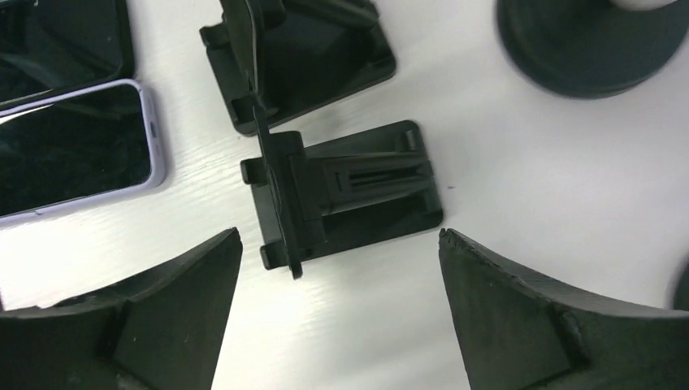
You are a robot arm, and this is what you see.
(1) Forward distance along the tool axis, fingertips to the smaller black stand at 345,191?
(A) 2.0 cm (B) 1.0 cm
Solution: (A) 2.0 cm
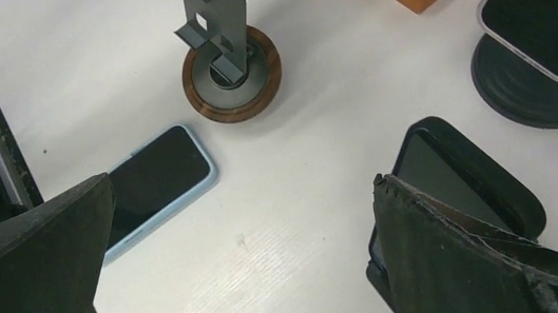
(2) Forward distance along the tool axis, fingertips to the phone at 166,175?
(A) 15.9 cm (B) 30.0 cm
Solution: (A) 15.9 cm
